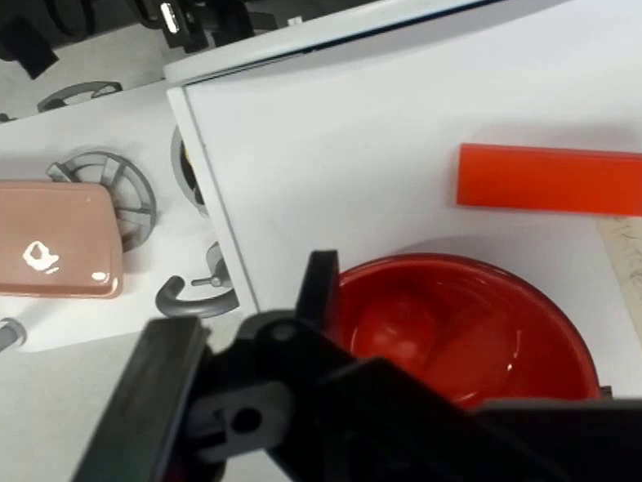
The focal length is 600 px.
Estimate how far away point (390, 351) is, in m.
0.300
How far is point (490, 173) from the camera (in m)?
0.293
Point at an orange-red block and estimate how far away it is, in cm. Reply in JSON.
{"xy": [555, 180], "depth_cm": 29.0}
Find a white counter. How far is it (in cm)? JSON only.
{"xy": [332, 151], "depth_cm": 31.0}
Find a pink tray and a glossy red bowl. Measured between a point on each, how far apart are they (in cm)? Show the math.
Pink tray: at (31, 239), depth ~ 74.0 cm
Glossy red bowl: at (529, 323), depth ~ 29.1 cm
Difference across the image ~ 51.5 cm
Depth difference = 74.0 - 29.1 = 44.9 cm
Distance = sqrt(difference across the image**2 + depth difference**2) = sqrt(51.5**2 + 44.9**2) = 68.3 cm
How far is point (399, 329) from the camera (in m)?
0.298
